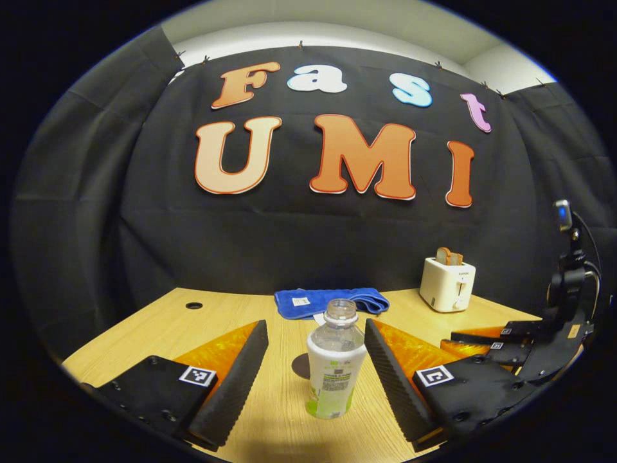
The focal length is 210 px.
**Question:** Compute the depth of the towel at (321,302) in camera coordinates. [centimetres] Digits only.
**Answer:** 54.9

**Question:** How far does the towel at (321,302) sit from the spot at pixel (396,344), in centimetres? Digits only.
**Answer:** 48.0

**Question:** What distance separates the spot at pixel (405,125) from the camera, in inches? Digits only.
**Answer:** 22.5

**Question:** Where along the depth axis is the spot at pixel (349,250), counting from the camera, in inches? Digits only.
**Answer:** 24.2

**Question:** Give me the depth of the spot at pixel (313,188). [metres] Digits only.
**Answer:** 0.577

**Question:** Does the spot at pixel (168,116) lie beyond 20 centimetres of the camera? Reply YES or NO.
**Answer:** YES

